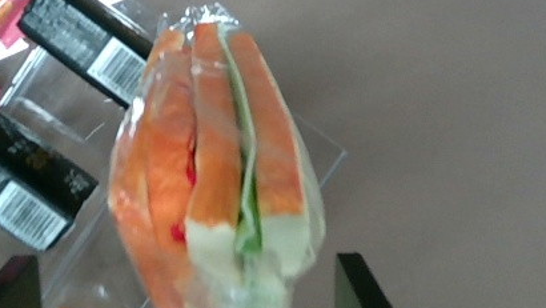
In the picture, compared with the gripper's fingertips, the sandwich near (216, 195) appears higher.
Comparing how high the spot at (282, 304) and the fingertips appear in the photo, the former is lower.
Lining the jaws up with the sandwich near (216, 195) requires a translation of 8 mm to the right and 26 mm up.
